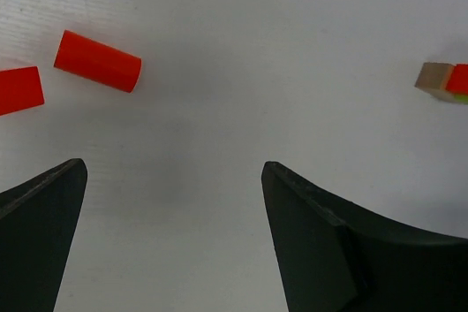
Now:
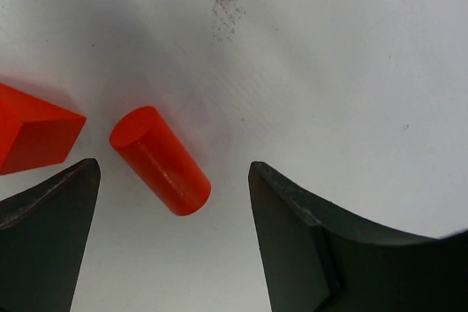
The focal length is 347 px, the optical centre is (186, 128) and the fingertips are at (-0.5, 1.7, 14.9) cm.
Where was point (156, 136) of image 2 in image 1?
[81, 46]
